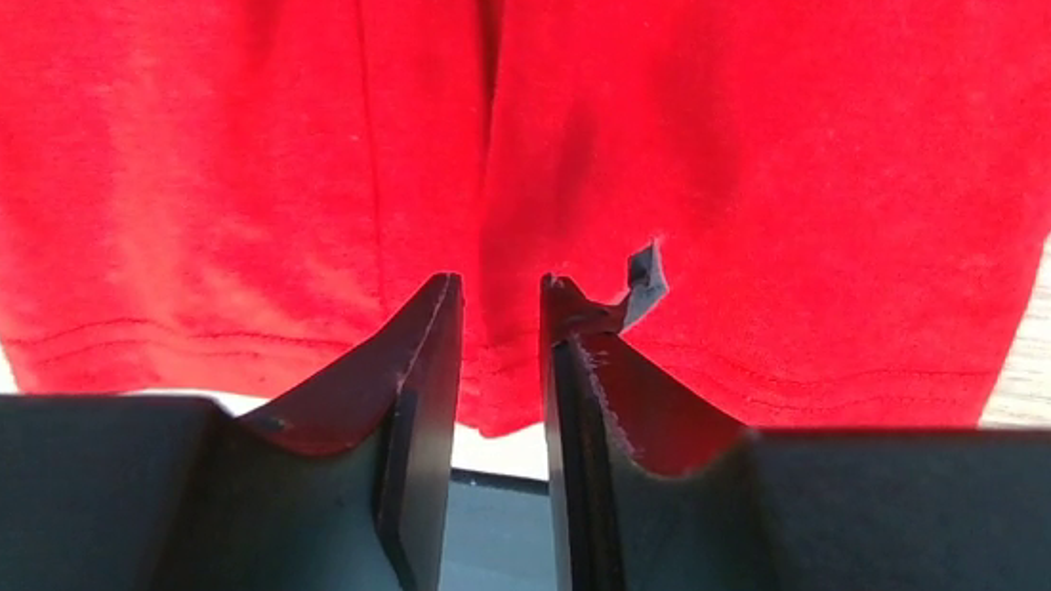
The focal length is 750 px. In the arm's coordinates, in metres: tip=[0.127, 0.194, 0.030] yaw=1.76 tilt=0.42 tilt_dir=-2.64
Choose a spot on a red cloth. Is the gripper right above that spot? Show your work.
Red cloth: at (283, 35)
Where the gripper would land: (508, 260)
Error right in the picture ≈ -0.045 m
Error up in the picture ≈ 0.046 m
Picture right, in the arm's axes = (cos(yaw), sin(yaw)) = (cos(1.76), sin(1.76)) = (-0.188, 0.982)
Picture up, in the arm's axes = (-sin(yaw), cos(yaw)) = (-0.982, -0.188)
Move = error right × picture right + error up × picture up = -0.045 × (-0.188, 0.982) + 0.046 × (-0.982, -0.188) = (-0.037, -0.053) m
Goal = tip + move = (0.127, 0.194) + (-0.037, -0.053) = (0.090, 0.141) m
Length of the move = √((-0.037)² + (-0.053)²) = 0.065 m
Lined up (within 0.02 m)? 0.065 ≥ 0.02, so no
